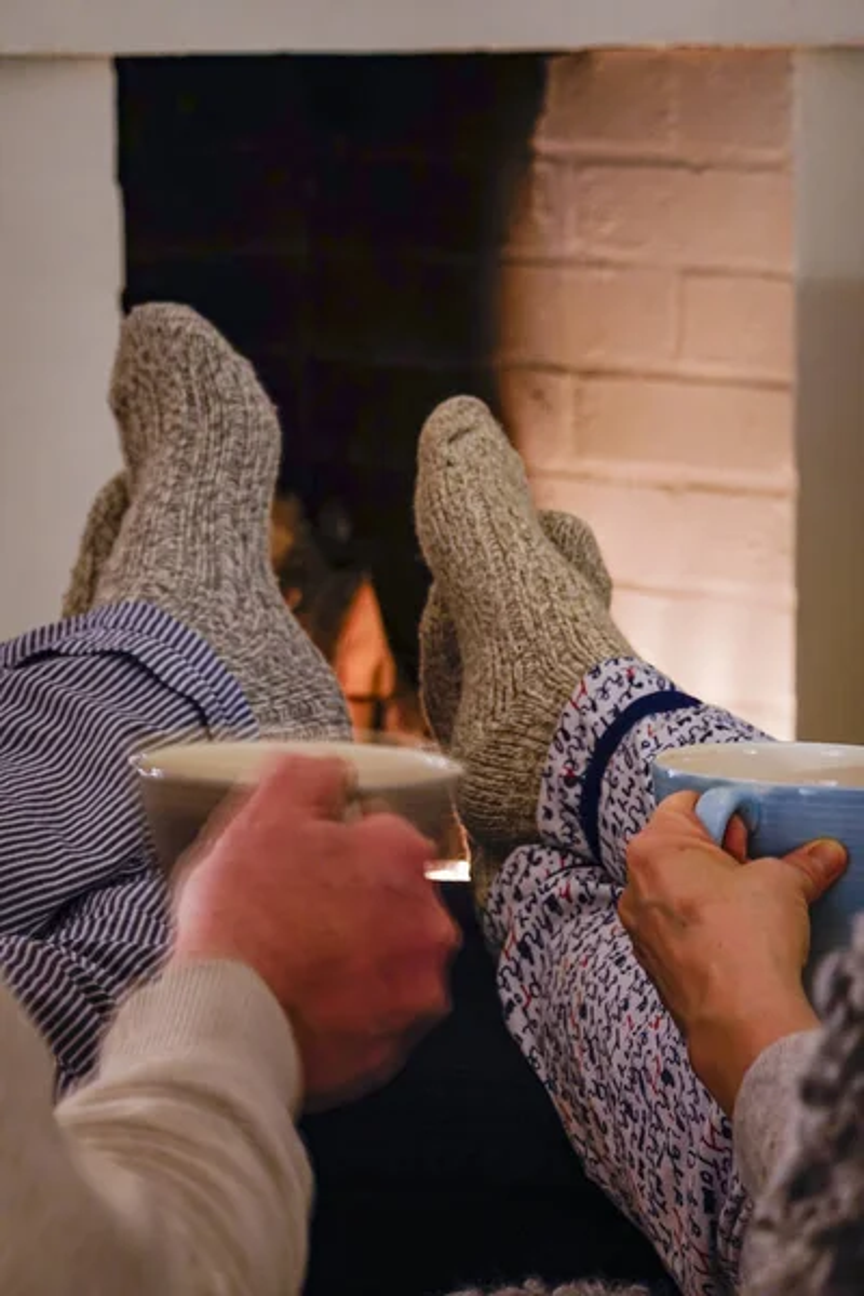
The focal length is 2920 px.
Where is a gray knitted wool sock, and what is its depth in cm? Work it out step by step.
Location: (502, 614)
Opposite edges: (467, 398), (532, 834)
Apparent size = sqrt((532 - 467)^2 + (834 - 398)^2) = 441 px
Physical size ≈ 23.0 cm
Depth = focal length * physical size / apparent size = 2920 * 23.0 / 441 = 152.3 cm
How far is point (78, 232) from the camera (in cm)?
207.4
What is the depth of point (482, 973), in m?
1.45
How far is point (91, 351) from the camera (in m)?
2.08
